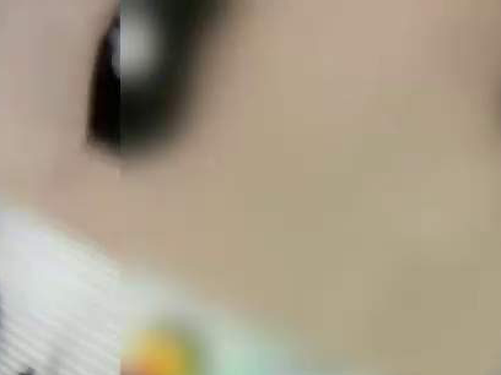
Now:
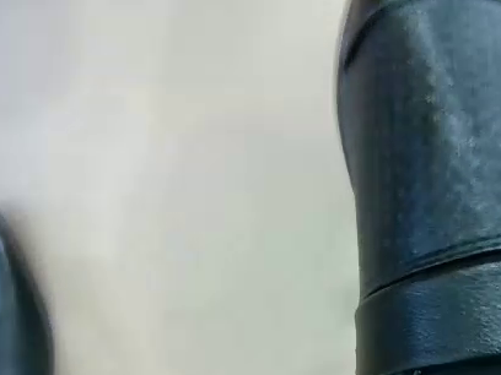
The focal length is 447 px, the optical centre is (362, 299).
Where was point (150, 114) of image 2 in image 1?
out of view
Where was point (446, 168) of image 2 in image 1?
out of view
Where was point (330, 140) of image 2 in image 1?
out of view
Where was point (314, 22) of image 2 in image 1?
out of view
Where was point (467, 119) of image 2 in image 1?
out of view
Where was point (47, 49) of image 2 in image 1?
out of view
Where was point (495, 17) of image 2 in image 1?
out of view
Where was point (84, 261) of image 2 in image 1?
out of view
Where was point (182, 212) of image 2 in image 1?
out of view
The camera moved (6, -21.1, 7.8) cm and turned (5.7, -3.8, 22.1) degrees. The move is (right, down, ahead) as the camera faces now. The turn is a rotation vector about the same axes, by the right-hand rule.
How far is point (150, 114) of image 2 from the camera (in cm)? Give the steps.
Match in image 1: out of view, so can't triangulate
Depth ≈ 22.1 cm
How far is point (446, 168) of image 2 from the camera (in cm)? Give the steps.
Match in image 1: out of view, so can't triangulate
Depth ≈ 9.9 cm
